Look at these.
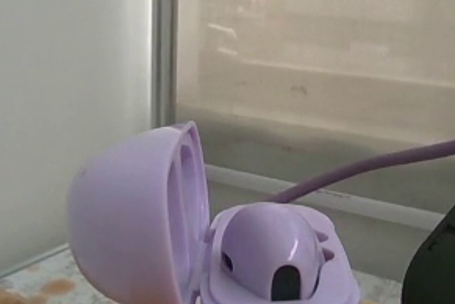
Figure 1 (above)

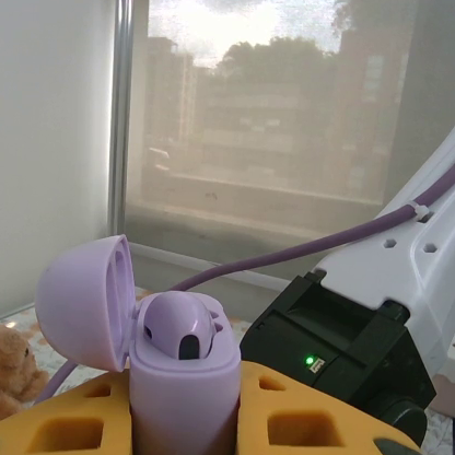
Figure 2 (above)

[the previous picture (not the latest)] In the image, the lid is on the left.
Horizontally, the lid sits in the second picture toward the left.
